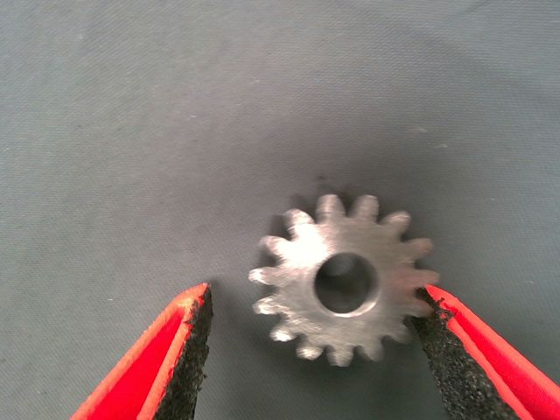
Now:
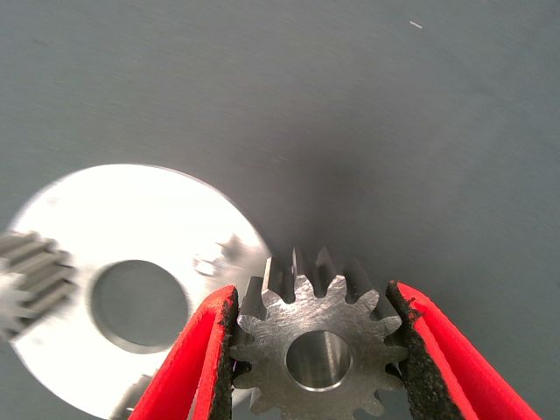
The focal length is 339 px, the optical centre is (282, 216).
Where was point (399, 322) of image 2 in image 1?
on the gripper
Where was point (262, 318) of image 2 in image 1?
moved
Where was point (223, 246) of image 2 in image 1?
out of view
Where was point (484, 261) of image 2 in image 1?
[187, 170]
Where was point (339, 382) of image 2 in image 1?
moved
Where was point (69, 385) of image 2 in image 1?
out of view
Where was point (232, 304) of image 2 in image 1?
on the gripper
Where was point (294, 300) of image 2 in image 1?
moved
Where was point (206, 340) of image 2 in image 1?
on the gripper
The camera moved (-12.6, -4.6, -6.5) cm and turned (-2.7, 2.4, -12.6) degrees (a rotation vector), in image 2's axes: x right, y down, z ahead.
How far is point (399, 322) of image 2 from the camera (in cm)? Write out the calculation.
Match in image 1: it moves with the camera, so can't triangulate
Depth by eye ≈ 7.6 cm
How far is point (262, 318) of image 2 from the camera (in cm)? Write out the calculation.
Match in image 1: it moved, so can't triangulate
Depth by eye ≈ 7.6 cm
